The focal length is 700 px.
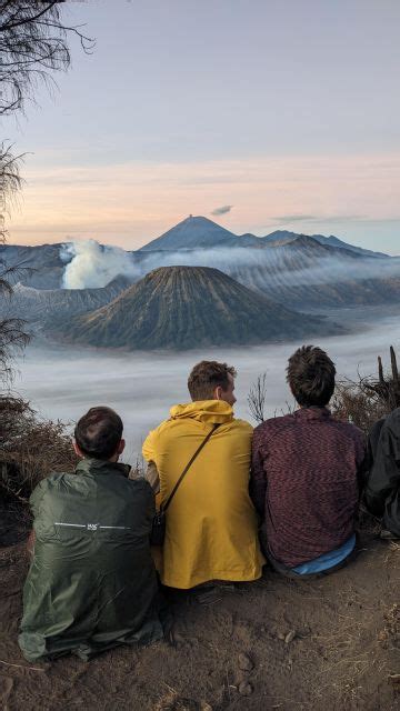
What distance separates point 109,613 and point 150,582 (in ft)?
0.84

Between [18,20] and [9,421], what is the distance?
4781mm

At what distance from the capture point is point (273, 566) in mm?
3822

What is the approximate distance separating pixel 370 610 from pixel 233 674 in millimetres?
798

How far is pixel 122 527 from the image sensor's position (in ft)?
10.5

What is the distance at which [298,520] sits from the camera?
143 inches

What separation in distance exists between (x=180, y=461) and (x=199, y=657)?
93cm

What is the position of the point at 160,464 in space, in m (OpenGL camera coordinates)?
(-0.20, -0.56, -3.59)

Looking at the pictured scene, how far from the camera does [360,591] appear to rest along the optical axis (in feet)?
12.1

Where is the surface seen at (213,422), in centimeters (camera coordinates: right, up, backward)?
(7, -35, -362)

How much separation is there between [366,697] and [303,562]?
0.85 meters

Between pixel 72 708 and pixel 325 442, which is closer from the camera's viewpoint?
pixel 72 708

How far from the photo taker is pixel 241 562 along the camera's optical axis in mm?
3674

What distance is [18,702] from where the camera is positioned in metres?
3.06

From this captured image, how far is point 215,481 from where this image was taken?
11.7 feet

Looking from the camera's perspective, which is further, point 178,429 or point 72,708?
point 178,429

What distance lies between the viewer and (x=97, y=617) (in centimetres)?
327

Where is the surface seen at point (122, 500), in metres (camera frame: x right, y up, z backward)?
(-0.36, -0.67, -3.23)

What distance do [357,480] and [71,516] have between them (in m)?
1.47

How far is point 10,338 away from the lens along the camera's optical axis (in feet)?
28.7
